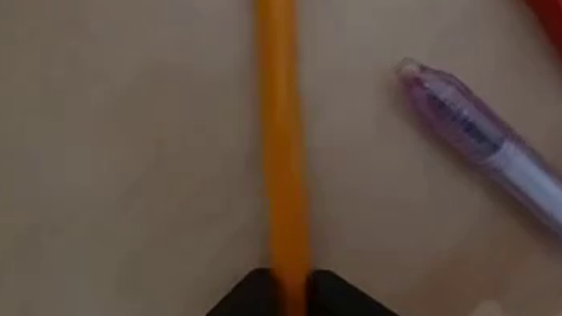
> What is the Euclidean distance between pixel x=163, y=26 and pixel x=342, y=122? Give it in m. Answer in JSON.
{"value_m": 0.038}
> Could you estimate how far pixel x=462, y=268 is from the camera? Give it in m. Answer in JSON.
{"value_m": 0.108}
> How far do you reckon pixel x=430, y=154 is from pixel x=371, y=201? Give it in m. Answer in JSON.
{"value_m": 0.015}
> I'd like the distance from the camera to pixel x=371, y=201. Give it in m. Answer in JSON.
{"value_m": 0.103}
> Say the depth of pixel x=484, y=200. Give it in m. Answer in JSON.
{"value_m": 0.107}
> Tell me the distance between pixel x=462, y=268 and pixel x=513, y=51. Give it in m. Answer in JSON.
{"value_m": 0.045}
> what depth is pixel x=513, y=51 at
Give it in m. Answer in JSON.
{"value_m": 0.107}
